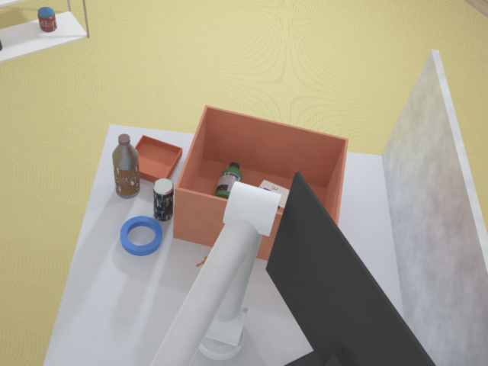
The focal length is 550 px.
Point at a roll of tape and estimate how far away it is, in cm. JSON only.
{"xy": [145, 248], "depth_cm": 144.3}
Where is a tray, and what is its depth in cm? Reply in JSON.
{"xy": [156, 158], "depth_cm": 165.7}
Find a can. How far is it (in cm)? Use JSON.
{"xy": [163, 199], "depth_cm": 144.1}
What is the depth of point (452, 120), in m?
1.297
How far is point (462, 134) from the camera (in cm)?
283.8
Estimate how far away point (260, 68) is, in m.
2.966
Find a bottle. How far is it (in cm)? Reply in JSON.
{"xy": [126, 168], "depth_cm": 145.5}
